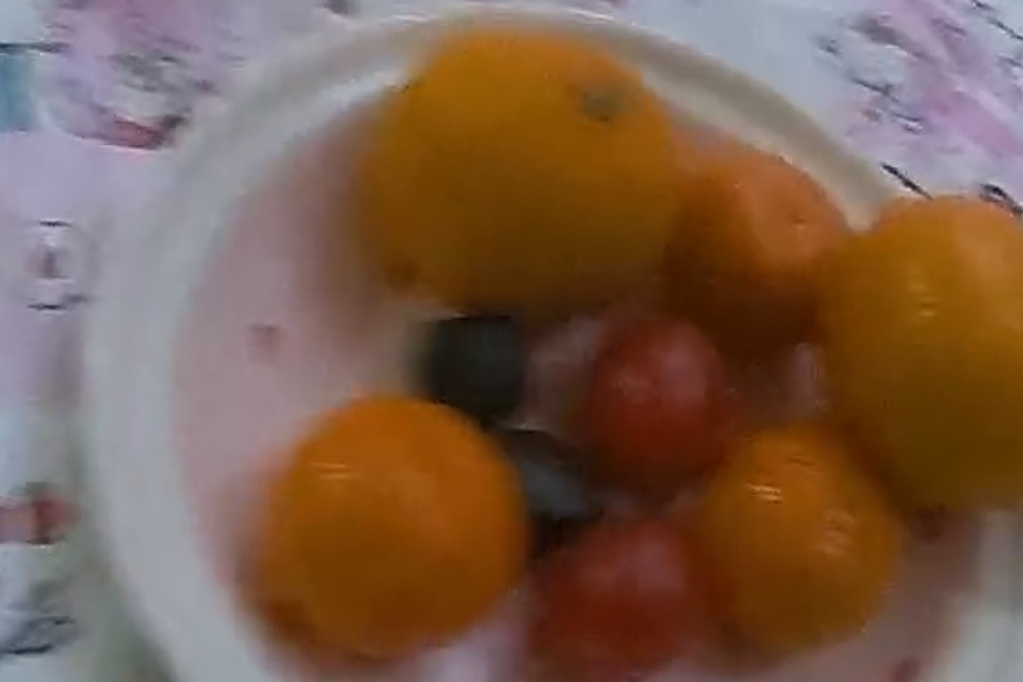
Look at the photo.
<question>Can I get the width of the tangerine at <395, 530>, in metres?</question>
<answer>0.043</answer>
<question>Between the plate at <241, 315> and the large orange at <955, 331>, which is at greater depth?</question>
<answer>plate</answer>
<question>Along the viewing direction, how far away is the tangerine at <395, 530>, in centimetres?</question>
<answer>17.6</answer>
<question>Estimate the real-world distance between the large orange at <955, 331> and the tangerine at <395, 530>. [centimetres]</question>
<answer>10.7</answer>
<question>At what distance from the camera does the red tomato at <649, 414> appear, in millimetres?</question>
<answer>206</answer>
